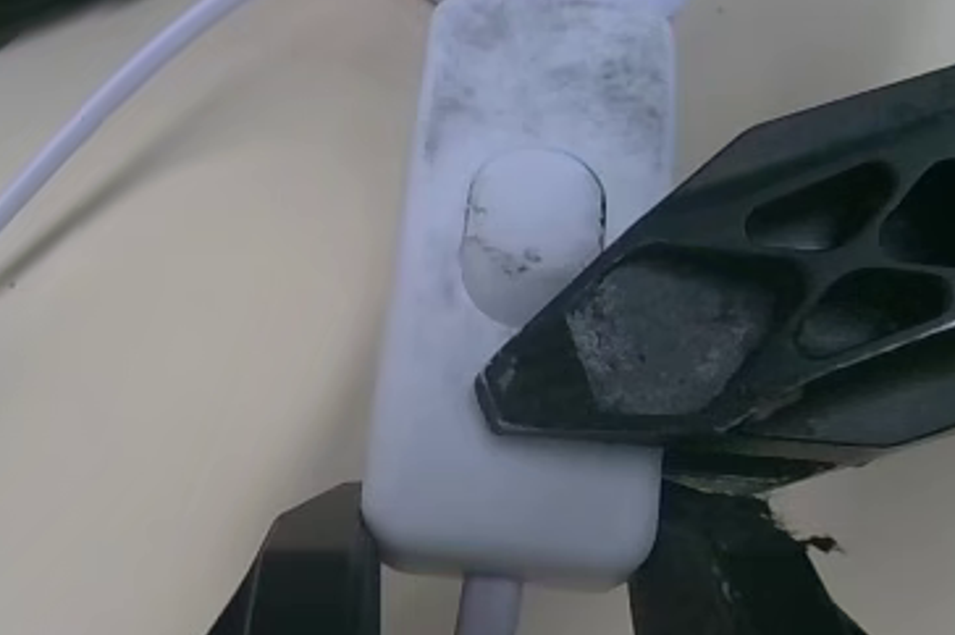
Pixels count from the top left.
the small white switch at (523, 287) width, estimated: 1.5 cm
